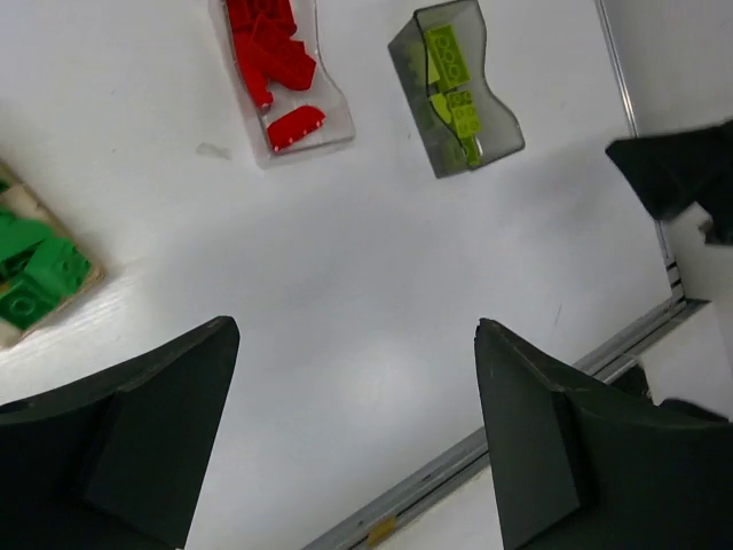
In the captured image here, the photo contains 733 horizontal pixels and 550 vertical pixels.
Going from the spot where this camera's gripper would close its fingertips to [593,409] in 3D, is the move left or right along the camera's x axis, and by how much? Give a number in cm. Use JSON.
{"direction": "right", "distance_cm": 4.3}

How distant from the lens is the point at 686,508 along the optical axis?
50 millimetres

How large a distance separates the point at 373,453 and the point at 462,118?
14.59 inches

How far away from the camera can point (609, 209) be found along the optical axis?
0.62 m

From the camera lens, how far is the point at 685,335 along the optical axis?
0.67 metres

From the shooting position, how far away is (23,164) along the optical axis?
0.35 m

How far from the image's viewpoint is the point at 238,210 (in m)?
0.41

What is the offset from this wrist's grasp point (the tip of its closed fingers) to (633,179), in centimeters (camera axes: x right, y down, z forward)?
(19.9, -8.9, 17.2)

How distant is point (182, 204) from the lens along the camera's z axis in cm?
39.5

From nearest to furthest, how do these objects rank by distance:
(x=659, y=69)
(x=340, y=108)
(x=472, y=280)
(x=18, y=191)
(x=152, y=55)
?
(x=18, y=191) < (x=152, y=55) < (x=340, y=108) < (x=472, y=280) < (x=659, y=69)

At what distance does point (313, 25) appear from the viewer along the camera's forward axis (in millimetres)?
442

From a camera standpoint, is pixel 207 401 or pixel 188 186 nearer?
pixel 207 401

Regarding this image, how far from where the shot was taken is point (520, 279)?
0.55m

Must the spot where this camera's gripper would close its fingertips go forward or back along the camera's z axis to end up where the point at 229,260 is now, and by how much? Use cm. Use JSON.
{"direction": "forward", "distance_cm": 26.2}

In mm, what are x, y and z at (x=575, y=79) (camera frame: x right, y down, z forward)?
(275, -263, 588)

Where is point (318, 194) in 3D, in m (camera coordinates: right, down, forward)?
(-0.047, -0.084, 0.446)

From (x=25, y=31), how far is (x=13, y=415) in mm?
409

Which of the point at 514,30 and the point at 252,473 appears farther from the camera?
the point at 514,30

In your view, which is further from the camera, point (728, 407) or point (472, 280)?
point (728, 407)

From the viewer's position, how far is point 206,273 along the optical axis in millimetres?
403

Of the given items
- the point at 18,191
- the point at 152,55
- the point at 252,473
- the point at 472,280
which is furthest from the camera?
the point at 472,280

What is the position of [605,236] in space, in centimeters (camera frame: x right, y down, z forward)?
(32.7, -5.8, 61.2)

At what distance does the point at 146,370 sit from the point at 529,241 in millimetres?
527

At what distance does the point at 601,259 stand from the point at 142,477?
63.9cm

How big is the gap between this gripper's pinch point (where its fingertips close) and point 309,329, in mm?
300

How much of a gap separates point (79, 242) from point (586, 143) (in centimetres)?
59.8

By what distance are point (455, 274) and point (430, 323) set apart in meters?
0.06
